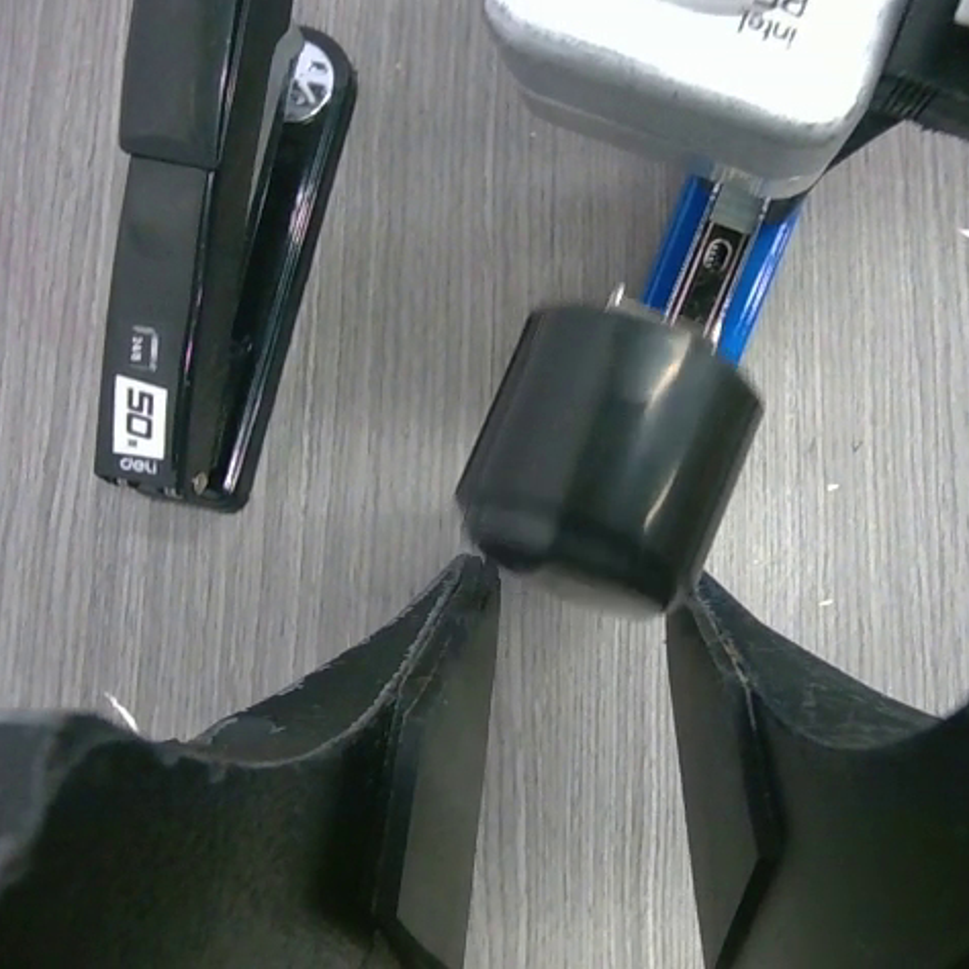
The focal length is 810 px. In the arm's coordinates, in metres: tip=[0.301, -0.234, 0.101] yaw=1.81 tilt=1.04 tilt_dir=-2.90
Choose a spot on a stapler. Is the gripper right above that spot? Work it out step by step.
Stapler: at (238, 95)
Where the gripper would land: (578, 581)
Error right in the picture ~ -0.083 m
Error up in the picture ~ 0.119 m
Picture right, in the arm's axes = (cos(yaw), sin(yaw)) = (cos(1.81), sin(1.81)) = (-0.237, 0.972)
Picture up, in the arm's axes = (-sin(yaw), cos(yaw)) = (-0.972, -0.237)
Move = error right * picture right + error up * picture up = -0.083 * (-0.237, 0.972) + 0.119 * (-0.972, -0.237) = (-0.096, -0.109) m
Goal = tip + move = (0.301, -0.234) + (-0.096, -0.109) = (0.205, -0.343) m
Distance to move = sqrt((-0.096)**2 + (-0.109)**2) = 0.145 m
Lined up (within 0.02 m)? 0.145 >= 0.02, so no
